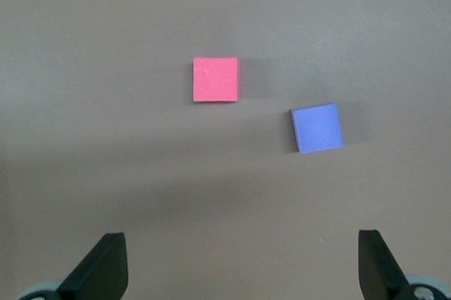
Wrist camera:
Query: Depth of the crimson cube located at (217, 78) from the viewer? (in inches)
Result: 21.0in.
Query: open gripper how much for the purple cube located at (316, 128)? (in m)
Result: 0.062m.
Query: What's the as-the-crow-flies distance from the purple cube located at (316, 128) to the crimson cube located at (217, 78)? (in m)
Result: 0.150m.
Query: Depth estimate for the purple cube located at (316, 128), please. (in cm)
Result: 53.6cm.
